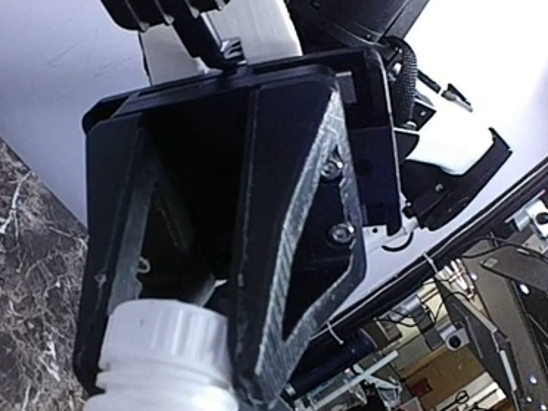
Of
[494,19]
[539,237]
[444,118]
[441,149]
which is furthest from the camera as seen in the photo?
[539,237]

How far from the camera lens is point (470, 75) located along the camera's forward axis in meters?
0.732

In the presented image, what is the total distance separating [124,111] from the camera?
14.5 centimetres

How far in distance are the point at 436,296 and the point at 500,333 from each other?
154mm

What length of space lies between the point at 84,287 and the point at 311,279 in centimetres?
6.2

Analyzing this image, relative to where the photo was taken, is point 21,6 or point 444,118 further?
point 21,6

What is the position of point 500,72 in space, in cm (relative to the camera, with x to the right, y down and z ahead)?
(36.4, -20.9, 73.7)

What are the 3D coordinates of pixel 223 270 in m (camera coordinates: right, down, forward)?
(-0.017, 0.022, 0.168)

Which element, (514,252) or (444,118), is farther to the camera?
(514,252)

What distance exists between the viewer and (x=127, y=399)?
81 mm

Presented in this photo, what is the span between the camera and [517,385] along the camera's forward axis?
74.5 centimetres

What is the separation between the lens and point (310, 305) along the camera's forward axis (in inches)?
4.83

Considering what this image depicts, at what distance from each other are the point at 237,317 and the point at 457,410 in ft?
14.879

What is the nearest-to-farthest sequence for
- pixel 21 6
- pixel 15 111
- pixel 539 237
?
1. pixel 21 6
2. pixel 15 111
3. pixel 539 237

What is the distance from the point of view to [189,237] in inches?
6.19

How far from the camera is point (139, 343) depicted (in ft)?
0.287

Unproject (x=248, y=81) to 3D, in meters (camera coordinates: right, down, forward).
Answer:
(-0.007, -0.035, 0.139)

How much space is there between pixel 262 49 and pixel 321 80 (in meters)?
0.035

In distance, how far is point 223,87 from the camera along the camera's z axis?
5.52 inches

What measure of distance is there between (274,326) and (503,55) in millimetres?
773

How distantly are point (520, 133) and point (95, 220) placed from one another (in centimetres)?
81.8

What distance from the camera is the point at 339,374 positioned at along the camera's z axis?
2.914ft

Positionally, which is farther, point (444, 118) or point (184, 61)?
point (444, 118)
